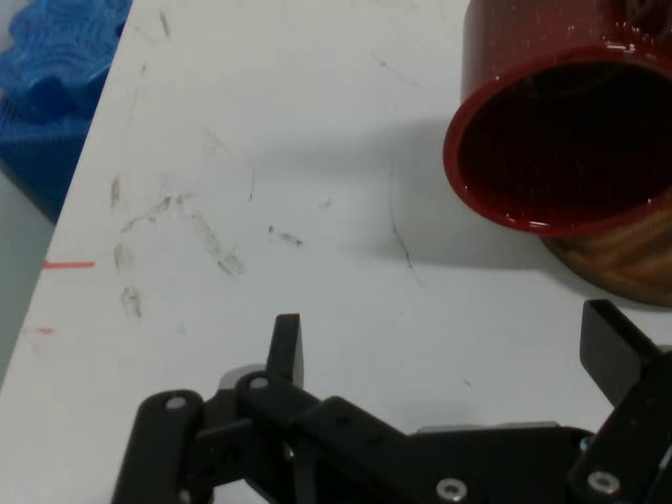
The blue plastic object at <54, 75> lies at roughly 50.7 cm from the camera.
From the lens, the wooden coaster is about 29.7 cm away.
